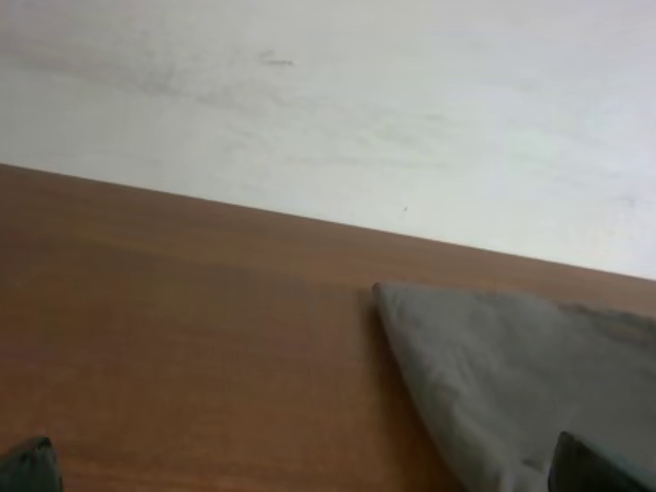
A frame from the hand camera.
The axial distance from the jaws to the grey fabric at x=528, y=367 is 10.2 in.
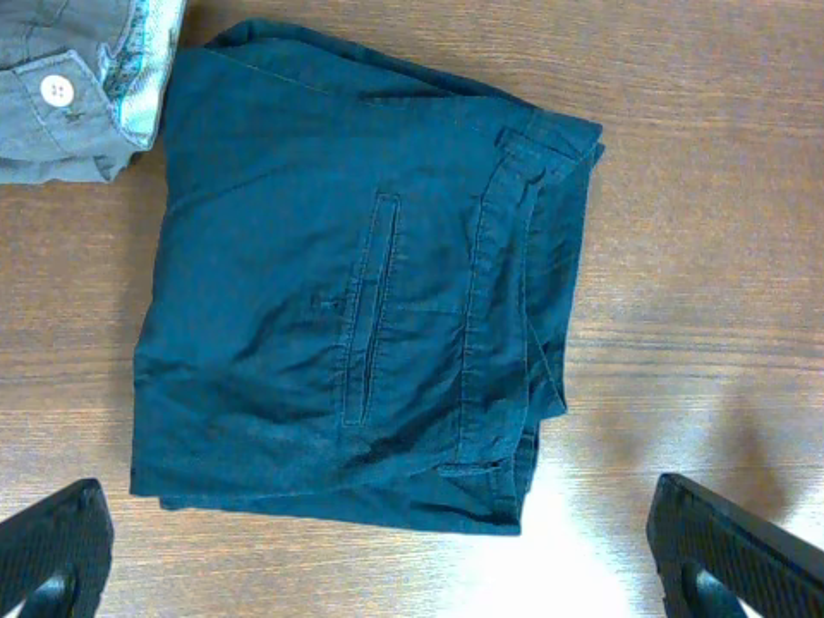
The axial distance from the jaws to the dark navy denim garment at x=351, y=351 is 8.3 in.
